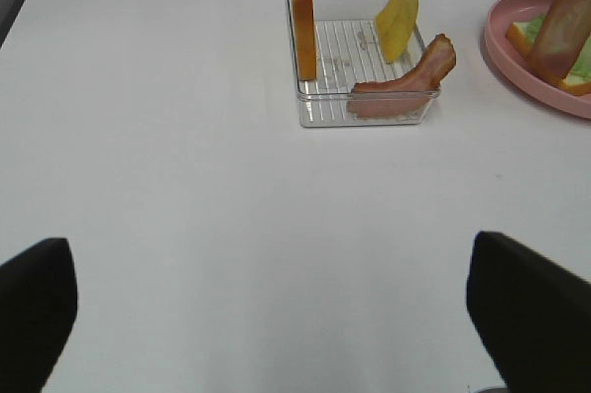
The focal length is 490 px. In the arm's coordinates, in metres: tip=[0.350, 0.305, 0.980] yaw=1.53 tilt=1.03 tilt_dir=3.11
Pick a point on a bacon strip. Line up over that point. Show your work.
Bacon strip: at (437, 60)
Spot straight below the gripper: below the picture
Error right in the picture: about 0.155 m
Error up in the picture: about 0.287 m
Picture right, in the arm's axes = (cos(yaw), sin(yaw)) = (cos(1.53), sin(1.53)) = (0.041, 0.999)
Picture up, in the arm's axes = (-sin(yaw), cos(yaw)) = (-0.999, 0.041)
Move = error right * picture right + error up * picture up = 0.155 * (0.041, 0.999) + 0.287 * (-0.999, 0.041) = (-0.280, 0.167) m
New position = tip + move = (0.350, 0.305) + (-0.280, 0.167) = (0.070, 0.472) m
Length of the move = sqrt((-0.280)^2 + 0.167^2) = 0.326 m
Lined up to begin with (within 0.02 m)? 0.326 >= 0.02, so no
